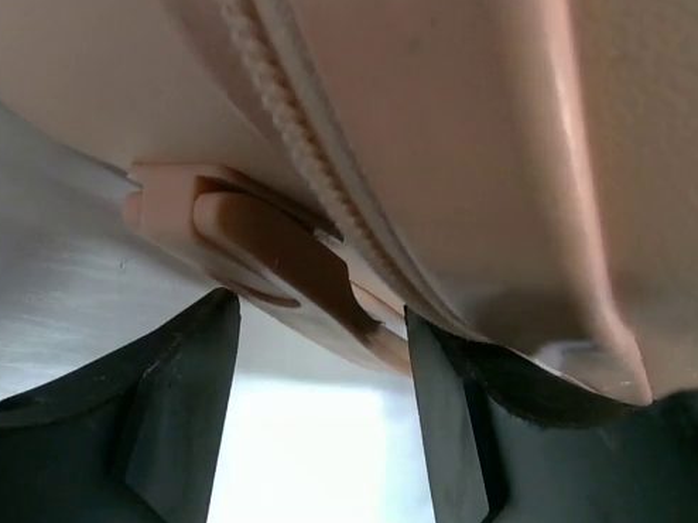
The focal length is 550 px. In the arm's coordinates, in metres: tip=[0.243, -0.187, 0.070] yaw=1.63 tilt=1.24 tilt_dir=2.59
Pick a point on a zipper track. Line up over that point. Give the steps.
Zipper track: pixel (288, 113)
Going straight down, the gripper lands at: (153, 292)
Gap right in the picture: about -0.066 m (measured parallel to the ground, though from here the point appears right of the landing spot)
Gap up in the picture: about 0.033 m
Picture right, in the arm's axes = (cos(yaw), sin(yaw)) = (cos(1.63), sin(1.63)) = (-0.059, 0.998)
Picture up, in the arm's axes = (-sin(yaw), cos(yaw)) = (-0.998, -0.059)
Move = gap right * picture right + gap up * picture up = -0.066 * (-0.059, 0.998) + 0.033 * (-0.998, -0.059) = (-0.029, -0.068) m
Goal = tip + move = (0.243, -0.187) + (-0.029, -0.068) = (0.214, -0.255) m
Distance to move = sqrt((-0.029)^2 + (-0.068)^2) = 0.074 m
Lined up before moving (within 0.02 m)? 0.074 >= 0.02, so no
